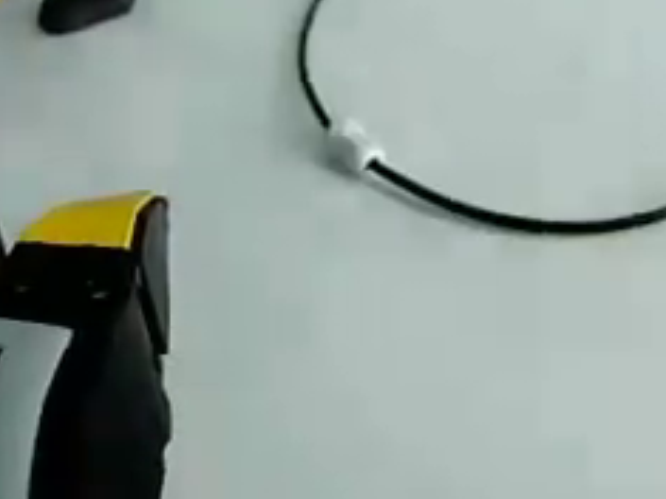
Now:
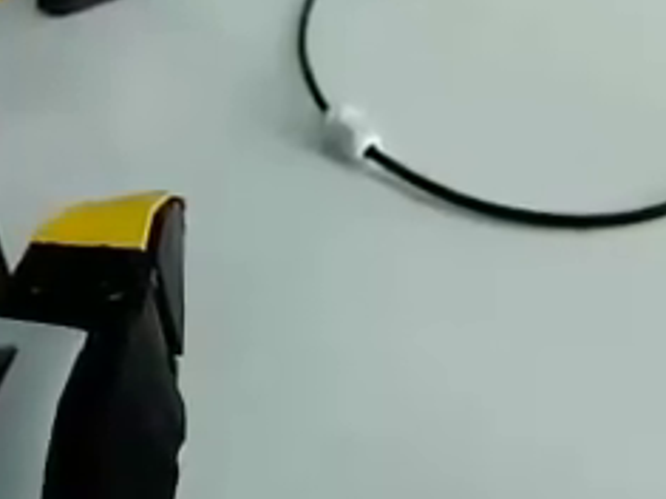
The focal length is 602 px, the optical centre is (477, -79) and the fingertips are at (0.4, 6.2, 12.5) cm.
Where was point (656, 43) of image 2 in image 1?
[647, 57]
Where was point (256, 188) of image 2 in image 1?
[257, 198]
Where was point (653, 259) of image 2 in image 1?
[646, 264]
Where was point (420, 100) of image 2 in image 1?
[418, 114]
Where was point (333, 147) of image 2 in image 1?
[336, 161]
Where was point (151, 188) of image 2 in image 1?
[136, 189]
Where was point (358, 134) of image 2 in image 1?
[361, 148]
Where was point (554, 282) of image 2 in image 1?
[548, 287]
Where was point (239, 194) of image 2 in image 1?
[240, 203]
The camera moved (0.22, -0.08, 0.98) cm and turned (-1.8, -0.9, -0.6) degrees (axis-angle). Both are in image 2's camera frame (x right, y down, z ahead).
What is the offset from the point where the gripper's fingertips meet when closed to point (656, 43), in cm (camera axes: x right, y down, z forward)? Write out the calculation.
Match in image 1: (647, 57)
Lens distortion: small
With the camera's turn undone = (647, 57) rotated by (1.8, 0.9, 0.6) degrees = (655, 40)
Parallax in y = 40 - 43 = -3 px, too small to triangulate
Depth by eye ≈ 36.7 cm
Right of the camera ≈ 11.4 cm
Down from the camera ≈ 7.8 cm
From the fingertips = (right, down, depth) - fingertips = (11.4, 7.8, 36.7) - (0.4, 6.2, 12.5) = (11.0, 1.6, 24.2) cm
Would the fingertips close on that exact spot? no
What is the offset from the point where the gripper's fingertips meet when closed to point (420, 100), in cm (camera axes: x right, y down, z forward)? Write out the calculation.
Match in image 1: (418, 114)
Lens distortion: small
With the camera's turn undone = (418, 114) rotated by (1.8, 0.9, 0.6) degrees = (426, 93)
Parallax in y = 93 - 100 = -7 px, too small to triangulate
Depth by eye ≈ 32.4 cm
Right of the camera ≈ -3.2 cm
Down from the camera ≈ 10.0 cm
From the fingertips = (right, down, depth) - fingertips = (-3.2, 10.0, 32.4) - (0.4, 6.2, 12.5) = (-3.6, 3.8, 19.9) cm
Would the fingertips close on that exact spot? no
